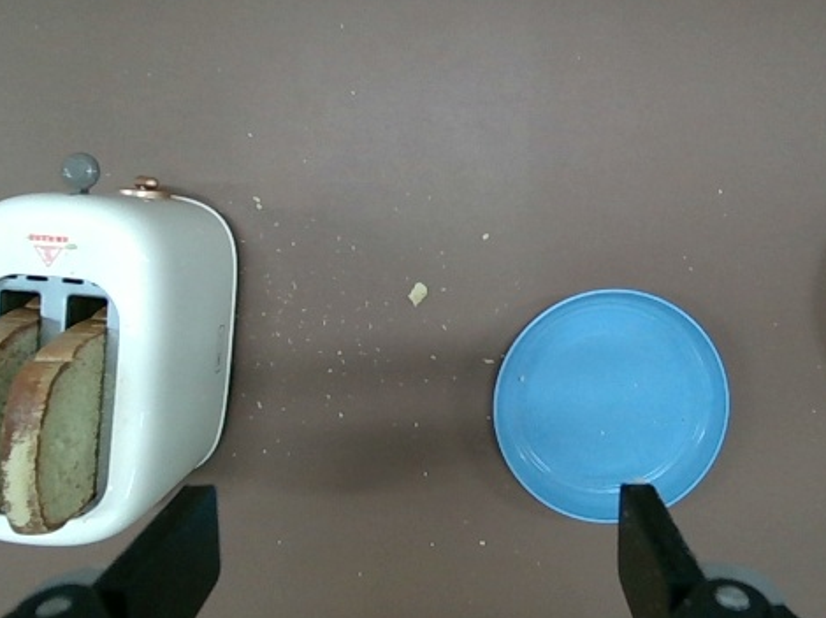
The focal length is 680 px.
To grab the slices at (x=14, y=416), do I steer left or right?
Left
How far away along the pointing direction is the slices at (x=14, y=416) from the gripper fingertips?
18.0 cm
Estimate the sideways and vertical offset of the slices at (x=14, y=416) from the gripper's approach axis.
Left by 22.1 cm, down by 4.5 cm
